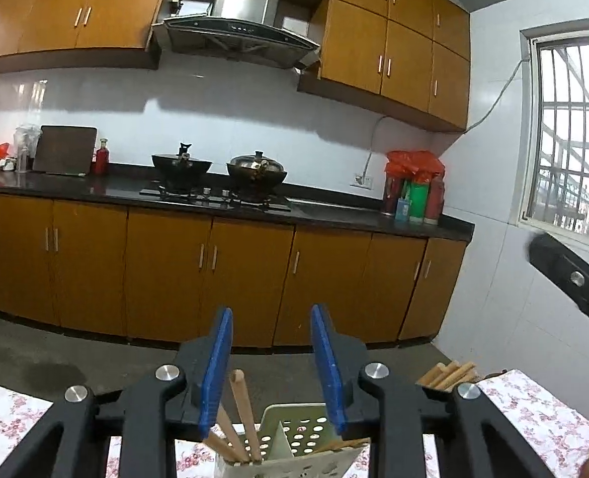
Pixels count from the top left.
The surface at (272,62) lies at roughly 1656 millimeters from the camera.
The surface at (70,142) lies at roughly 1458 millimeters from the camera.
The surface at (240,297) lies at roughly 1465 millimeters from the camera.
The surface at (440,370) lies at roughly 211 millimeters from the camera.
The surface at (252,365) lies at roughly 1487 millimeters from the camera.
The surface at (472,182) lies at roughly 1814 millimeters from the camera.
